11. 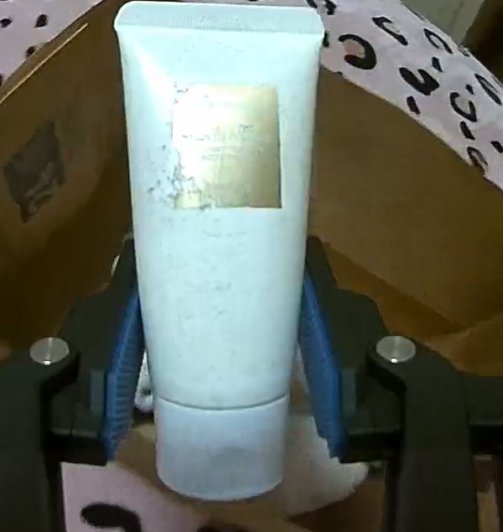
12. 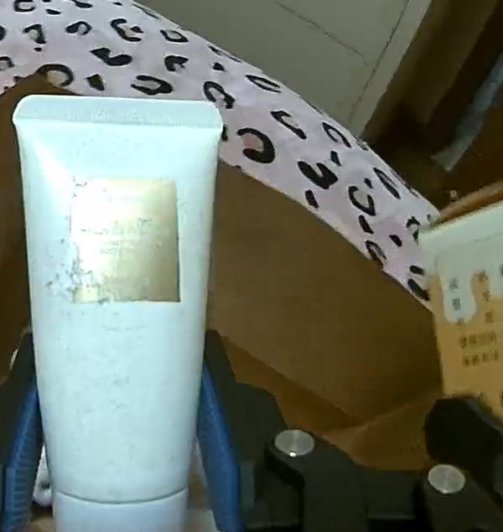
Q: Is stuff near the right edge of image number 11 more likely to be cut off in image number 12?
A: no
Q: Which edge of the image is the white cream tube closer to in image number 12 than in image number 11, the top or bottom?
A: bottom
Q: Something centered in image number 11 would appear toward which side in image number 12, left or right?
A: left
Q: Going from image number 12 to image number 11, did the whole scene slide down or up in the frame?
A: up
